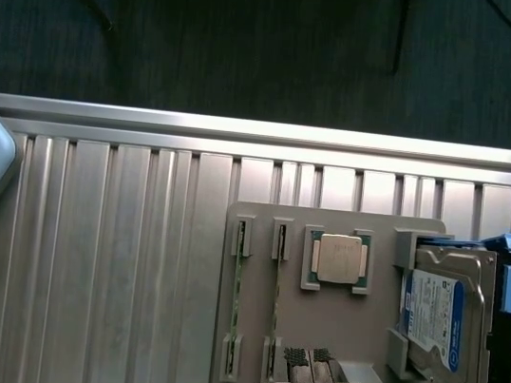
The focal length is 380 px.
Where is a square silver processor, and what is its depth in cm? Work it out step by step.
Location: (340, 253)
Edges: (336, 283), (339, 234)
Size in pixels = √((339 − 336)² + (283 − 234)²) = 49 px
Actual size ≈ 4.4 cm
Depth = focal length × actual size / size in pixels = 380 × 4.4 / 49 = 34.1 cm
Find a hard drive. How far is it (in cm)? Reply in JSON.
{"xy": [447, 291], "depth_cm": 25.7}
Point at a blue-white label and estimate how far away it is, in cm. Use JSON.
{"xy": [433, 309], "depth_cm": 27.6}
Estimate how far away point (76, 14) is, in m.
1.219
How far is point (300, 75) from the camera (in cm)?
123.5
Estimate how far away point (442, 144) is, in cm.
36.9
